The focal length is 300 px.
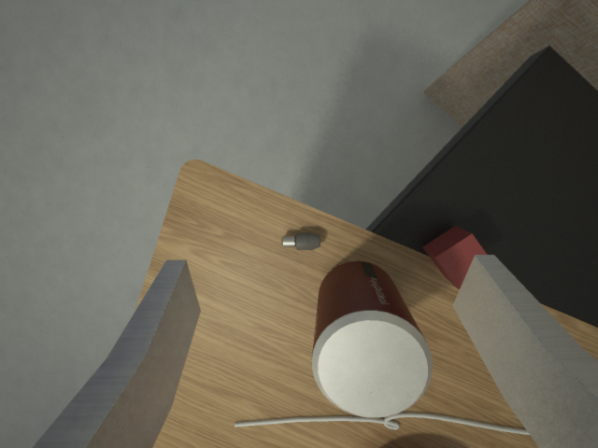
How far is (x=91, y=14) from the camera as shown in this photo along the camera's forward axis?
990 millimetres

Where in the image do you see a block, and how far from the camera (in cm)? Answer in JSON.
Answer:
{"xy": [454, 254], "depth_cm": 24.2}

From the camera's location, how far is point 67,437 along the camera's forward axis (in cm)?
4.7

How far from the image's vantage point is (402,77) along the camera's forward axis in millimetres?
926

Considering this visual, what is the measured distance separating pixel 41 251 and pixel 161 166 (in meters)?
0.61

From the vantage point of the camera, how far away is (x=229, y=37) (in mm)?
958

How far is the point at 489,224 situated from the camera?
268mm

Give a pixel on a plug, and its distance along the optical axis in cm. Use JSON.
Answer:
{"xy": [302, 241], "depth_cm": 27.1}

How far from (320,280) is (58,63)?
4.177 feet

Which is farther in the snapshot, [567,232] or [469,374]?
[469,374]

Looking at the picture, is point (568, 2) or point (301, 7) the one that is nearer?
point (568, 2)

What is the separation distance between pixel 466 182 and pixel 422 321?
13.6cm

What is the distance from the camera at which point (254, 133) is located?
100.3 centimetres

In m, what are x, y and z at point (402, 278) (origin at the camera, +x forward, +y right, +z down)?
(0.284, 0.097, 0.052)

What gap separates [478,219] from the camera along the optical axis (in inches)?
10.56

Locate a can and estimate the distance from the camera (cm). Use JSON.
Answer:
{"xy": [367, 343], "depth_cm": 18.1}

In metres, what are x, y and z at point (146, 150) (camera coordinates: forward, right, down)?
(1.052, -0.534, -0.256)

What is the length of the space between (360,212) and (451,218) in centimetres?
74.5

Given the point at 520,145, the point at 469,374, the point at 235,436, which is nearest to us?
the point at 520,145

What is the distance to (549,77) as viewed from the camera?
24.3cm
